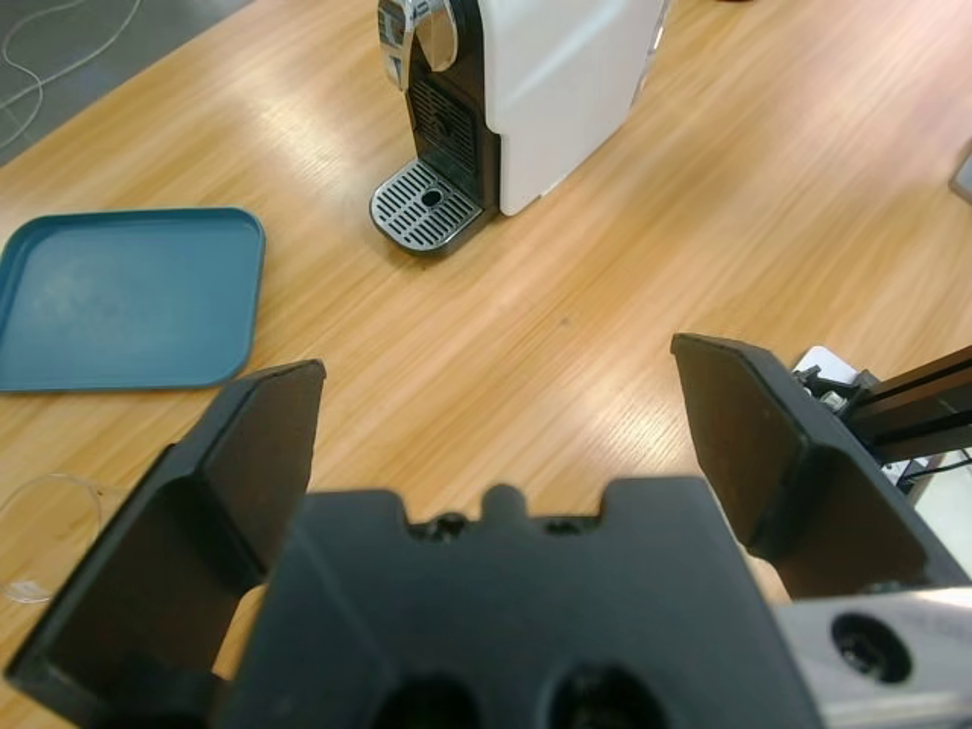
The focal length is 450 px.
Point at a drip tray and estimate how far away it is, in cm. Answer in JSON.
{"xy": [419, 211], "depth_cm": 39.3}
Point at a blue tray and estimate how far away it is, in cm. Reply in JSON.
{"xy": [129, 299], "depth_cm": 38.8}
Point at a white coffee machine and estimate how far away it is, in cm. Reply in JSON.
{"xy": [518, 87], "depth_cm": 29.5}
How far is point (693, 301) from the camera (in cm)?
39.8
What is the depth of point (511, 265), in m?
0.408
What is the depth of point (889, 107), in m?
0.469
